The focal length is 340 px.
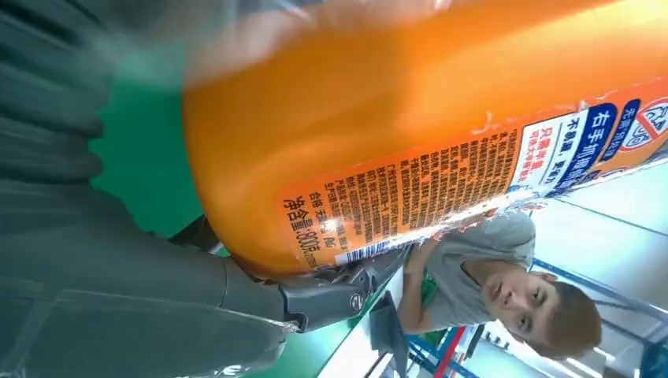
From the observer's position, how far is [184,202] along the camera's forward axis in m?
0.291

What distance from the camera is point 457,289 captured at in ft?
3.015

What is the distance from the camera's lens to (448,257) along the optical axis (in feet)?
3.030

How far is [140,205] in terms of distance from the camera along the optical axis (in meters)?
0.260

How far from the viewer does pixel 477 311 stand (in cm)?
90.4

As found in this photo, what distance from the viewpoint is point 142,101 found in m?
0.232
